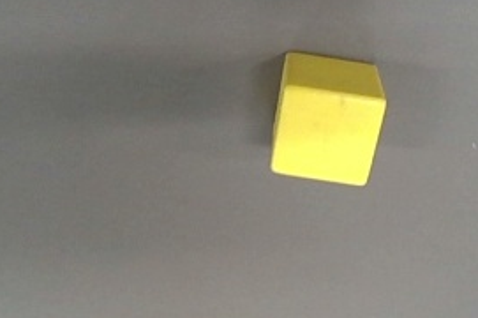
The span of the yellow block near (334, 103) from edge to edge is 5.0 centimetres.
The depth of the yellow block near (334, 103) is 33.0 centimetres.
